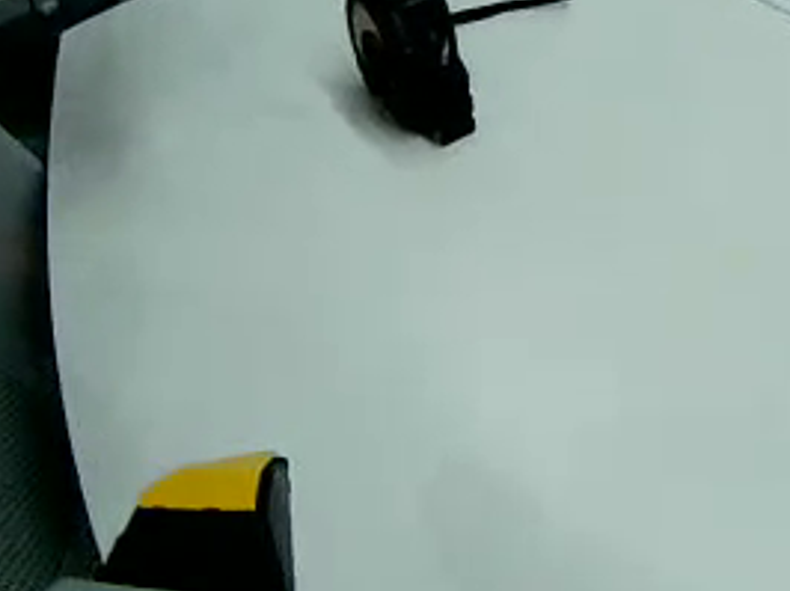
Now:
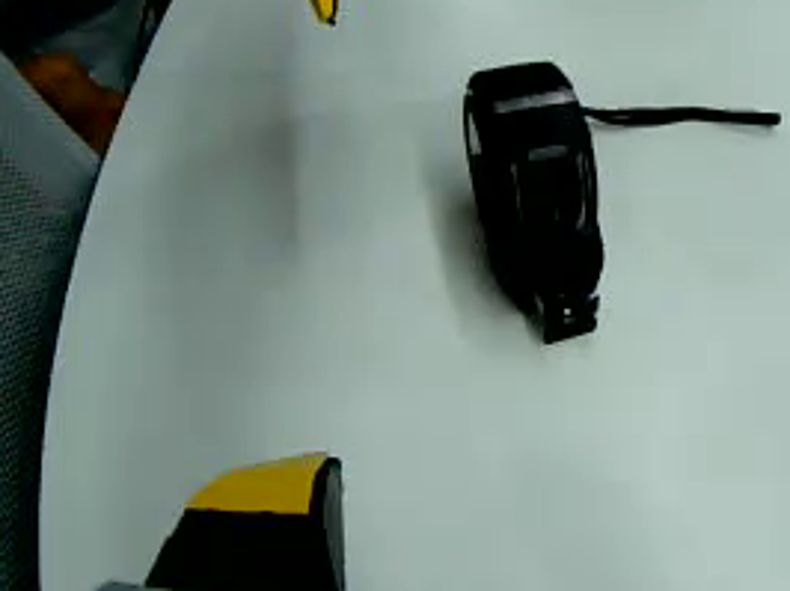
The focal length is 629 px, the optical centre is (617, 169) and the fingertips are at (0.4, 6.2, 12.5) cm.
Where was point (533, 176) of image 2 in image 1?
[412, 17]
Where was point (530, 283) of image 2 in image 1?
[420, 112]
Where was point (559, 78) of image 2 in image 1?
out of view
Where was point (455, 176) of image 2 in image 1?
[344, 75]
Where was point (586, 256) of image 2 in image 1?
[458, 79]
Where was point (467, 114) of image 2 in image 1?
[352, 8]
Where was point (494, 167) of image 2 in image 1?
[381, 30]
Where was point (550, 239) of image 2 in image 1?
[430, 67]
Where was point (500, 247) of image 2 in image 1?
[391, 99]
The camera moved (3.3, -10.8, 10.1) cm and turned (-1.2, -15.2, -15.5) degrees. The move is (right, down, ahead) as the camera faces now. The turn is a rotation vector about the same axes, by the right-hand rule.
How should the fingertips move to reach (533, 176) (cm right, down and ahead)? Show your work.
Same point in image 1: (412, 17)
Lens distortion: too large to triangulate
Depth ≈ 24.2 cm
Right of the camera = (x - centre x) · depth / focal length = (533 - 617) · 24.2 / 629 = -3.2 cm
Down from the camera = (y - centre y) · depth / focal length = (176 - 169) · 24.2 / 629 = 0.3 cm
From the fingertips = (right, down, depth) - fingertips = (-3.2, 0.3, 24.2) - (0.4, 6.2, 12.5) = (-3.6, -5.9, 11.7) cm
Would closing now pinch that exact spot? no
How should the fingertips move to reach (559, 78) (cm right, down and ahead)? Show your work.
Same point in image 1: out of view, so can't triangulate
Depth ≈ 26.0 cm
Right of the camera = (x - centre x) · depth / focal length = (559 - 617) · 26.0 / 629 = -2.4 cm
Down from the camera = (y - centre y) · depth / focal length = (78 - 169) · 26.0 / 629 = -3.8 cm
From the fingertips = (right, down, depth) - fingertips = (-2.4, -3.8, 26.0) - (0.4, 6.2, 12.5) = (-2.8, -10.0, 13.5) cm
Would closing now pinch that exact spot? no
